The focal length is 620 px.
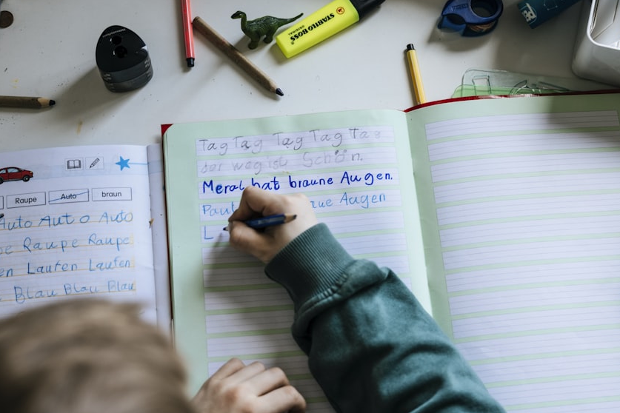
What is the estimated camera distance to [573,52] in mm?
821

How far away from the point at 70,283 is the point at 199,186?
0.19 m

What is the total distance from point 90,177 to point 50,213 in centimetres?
6

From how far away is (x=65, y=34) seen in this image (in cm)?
81

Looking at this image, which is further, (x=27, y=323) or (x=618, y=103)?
(x=618, y=103)

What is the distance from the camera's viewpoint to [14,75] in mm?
793

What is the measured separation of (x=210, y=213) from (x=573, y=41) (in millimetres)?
530

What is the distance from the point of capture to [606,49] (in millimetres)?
748

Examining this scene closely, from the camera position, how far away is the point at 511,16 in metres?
0.84

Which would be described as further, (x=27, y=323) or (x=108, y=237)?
(x=108, y=237)

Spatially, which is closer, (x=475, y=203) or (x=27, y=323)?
(x=27, y=323)

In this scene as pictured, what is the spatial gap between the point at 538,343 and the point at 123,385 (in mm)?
489

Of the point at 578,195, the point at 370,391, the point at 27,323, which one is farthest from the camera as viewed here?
the point at 578,195

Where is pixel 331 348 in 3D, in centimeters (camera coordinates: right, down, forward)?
(2, 15, 65)

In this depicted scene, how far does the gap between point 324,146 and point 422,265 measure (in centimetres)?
19

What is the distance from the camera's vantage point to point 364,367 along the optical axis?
65 cm

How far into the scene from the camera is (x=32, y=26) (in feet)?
2.66

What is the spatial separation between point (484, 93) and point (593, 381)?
0.37 m

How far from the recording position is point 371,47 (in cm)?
82

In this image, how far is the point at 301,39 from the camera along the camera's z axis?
80cm

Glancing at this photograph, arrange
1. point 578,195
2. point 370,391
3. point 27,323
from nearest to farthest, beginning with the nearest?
point 27,323 → point 370,391 → point 578,195

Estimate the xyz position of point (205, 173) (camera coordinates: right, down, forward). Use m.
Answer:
(-0.13, -0.04, 0.75)

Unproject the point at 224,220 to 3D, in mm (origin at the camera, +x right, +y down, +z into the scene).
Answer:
(-102, 16, 734)
